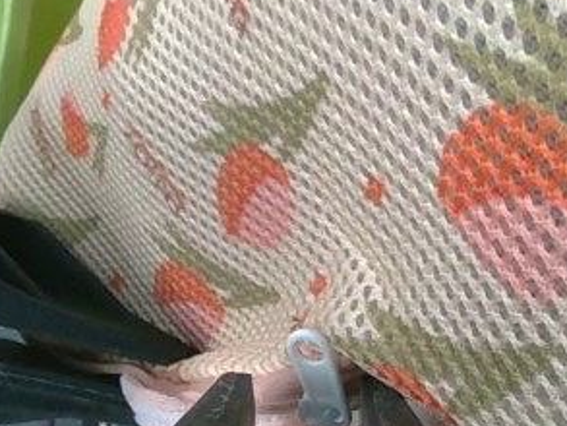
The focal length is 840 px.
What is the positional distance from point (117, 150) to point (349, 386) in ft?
0.28

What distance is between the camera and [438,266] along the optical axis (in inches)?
4.23

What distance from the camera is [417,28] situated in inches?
3.91

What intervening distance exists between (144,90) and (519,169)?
0.341ft

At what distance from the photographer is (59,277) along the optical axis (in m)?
0.22

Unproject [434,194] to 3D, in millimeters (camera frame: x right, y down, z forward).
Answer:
(19, -2, 105)

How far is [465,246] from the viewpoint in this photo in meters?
0.10

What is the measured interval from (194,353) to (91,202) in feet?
0.16

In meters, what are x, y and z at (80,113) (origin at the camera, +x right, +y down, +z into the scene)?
(-0.048, -0.023, 0.206)

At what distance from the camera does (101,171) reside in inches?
8.03

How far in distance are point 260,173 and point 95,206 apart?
7.7 cm

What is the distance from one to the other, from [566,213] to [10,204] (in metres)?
0.19

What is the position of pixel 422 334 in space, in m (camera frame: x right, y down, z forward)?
(0.019, 0.017, 0.113)

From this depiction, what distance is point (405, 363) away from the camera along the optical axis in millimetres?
118

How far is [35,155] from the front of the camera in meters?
0.23

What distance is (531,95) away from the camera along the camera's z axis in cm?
8.5

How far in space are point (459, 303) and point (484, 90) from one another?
0.092 feet

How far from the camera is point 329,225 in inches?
5.30
